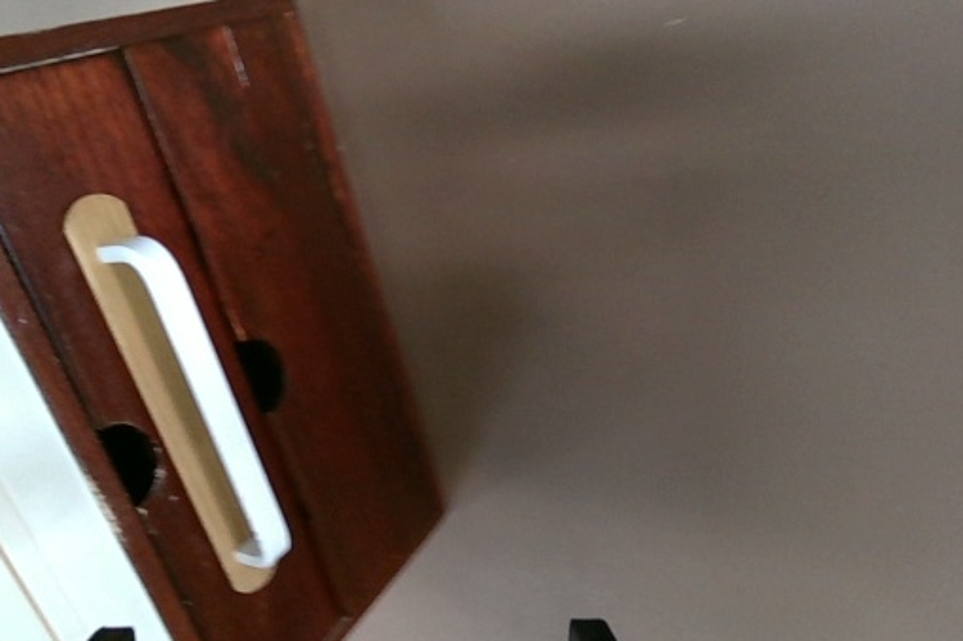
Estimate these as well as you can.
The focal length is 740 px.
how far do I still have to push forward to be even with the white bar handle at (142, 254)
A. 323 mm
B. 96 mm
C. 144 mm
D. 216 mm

C.

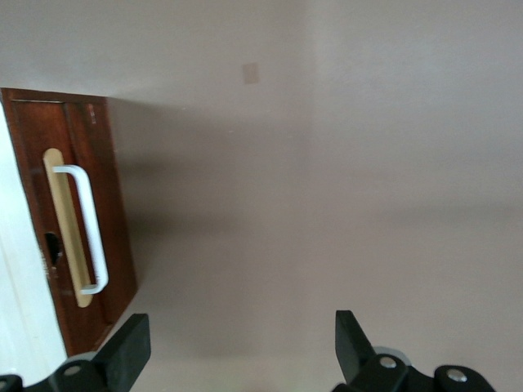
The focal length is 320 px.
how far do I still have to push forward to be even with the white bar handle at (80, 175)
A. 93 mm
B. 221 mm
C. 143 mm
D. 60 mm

B.

